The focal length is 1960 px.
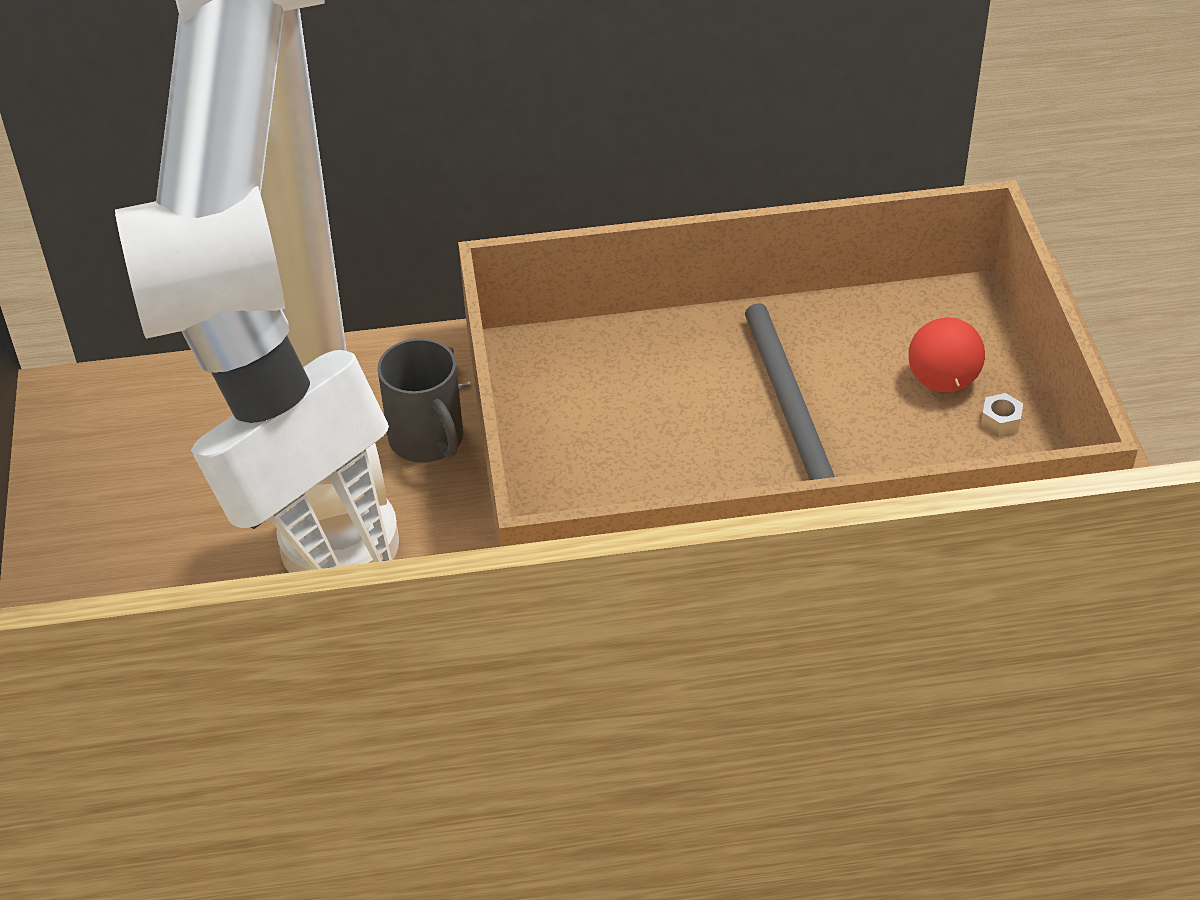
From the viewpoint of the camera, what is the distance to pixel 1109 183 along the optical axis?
334.2 centimetres

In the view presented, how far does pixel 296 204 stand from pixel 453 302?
3.624 feet

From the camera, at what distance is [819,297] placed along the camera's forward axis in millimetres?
2156

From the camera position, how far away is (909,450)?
6.554ft

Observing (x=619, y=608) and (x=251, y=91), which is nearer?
(x=251, y=91)

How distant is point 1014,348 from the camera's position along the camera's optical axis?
2.095 m

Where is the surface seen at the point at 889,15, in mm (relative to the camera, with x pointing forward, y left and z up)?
(2356, -347, 521)

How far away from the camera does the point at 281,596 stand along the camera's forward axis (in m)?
1.367

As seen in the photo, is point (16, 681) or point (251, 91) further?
point (16, 681)

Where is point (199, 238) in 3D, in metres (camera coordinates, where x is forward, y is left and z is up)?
(1.297, 0.265, 0.140)

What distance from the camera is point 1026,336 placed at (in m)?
2.093

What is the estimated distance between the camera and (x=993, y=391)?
2.052 meters

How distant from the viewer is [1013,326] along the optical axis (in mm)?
2118

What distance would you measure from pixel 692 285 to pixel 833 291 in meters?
0.160

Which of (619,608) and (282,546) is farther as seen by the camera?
(282,546)

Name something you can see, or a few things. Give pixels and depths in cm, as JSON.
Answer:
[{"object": "mug", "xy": [424, 412], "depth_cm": 195.5}]

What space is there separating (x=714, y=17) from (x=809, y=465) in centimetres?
64.5

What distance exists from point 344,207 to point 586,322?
1.530 ft
